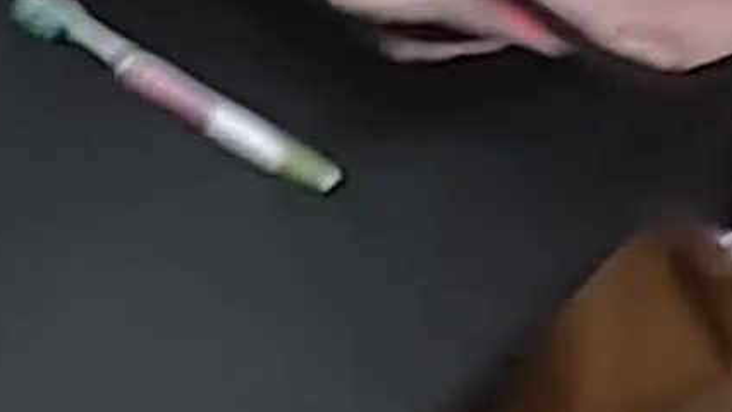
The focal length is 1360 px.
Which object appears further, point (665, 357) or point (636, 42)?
point (665, 357)

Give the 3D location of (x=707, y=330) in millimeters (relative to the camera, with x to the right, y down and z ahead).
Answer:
(238, 87, 969)

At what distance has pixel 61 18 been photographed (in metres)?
0.626

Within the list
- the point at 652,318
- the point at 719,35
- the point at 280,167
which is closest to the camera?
the point at 719,35

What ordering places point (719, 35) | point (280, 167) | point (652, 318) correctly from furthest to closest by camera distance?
1. point (652, 318)
2. point (280, 167)
3. point (719, 35)

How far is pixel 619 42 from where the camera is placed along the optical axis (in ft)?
1.617

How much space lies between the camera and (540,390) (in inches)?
38.33

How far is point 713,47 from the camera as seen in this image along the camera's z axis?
0.486 meters

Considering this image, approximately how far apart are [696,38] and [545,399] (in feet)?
1.737

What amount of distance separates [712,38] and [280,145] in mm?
184

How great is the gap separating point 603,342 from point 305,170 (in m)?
0.463

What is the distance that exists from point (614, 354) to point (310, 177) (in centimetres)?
46.9

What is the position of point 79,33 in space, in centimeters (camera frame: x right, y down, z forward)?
(-13.3, -8.0, 62.4)

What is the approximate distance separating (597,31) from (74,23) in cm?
25.6

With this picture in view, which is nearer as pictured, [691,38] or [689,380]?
[691,38]

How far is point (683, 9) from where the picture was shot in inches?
18.97

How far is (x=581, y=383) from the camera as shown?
980 mm

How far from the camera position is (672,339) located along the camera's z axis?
0.973m

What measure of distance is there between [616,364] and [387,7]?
0.497 meters

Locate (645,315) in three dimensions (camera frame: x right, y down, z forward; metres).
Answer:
(0.197, 0.077, 0.974)

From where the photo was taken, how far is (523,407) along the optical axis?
0.978m

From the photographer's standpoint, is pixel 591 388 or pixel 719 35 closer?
pixel 719 35

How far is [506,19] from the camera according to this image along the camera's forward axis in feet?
1.762
